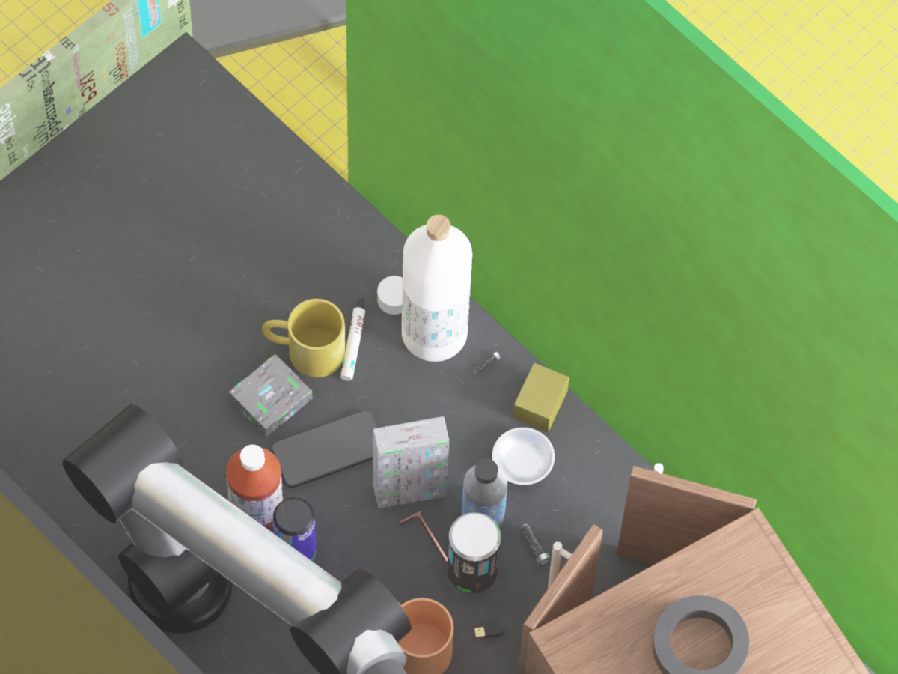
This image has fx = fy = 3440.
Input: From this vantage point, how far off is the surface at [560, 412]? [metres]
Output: About 4.58 metres
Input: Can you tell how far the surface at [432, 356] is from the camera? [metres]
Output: About 4.60 metres
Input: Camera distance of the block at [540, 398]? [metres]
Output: About 4.54 metres
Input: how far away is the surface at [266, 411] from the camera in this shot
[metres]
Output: About 4.54 metres
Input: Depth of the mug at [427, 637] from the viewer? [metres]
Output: About 4.44 metres
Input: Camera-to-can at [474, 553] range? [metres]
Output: About 4.36 metres
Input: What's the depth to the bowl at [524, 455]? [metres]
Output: About 4.55 metres
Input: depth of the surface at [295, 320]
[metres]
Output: About 4.57 metres
